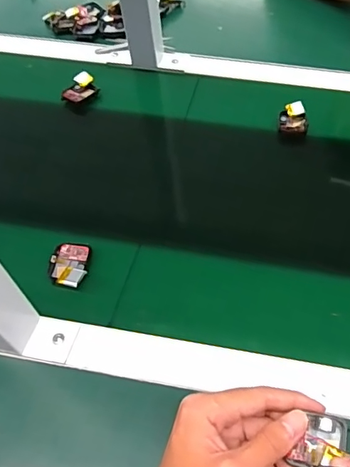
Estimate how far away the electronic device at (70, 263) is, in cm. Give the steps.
Opposite edges: (70, 243), (70, 287)
Actual size ≈ 4.5 cm
Size in pixels = 287 − 243 = 44 px
Focal length ≈ 450 px
Distance from the camera = focal length × actual size / size in pixels = 450 × 4.5 / 44 = 46.0 cm
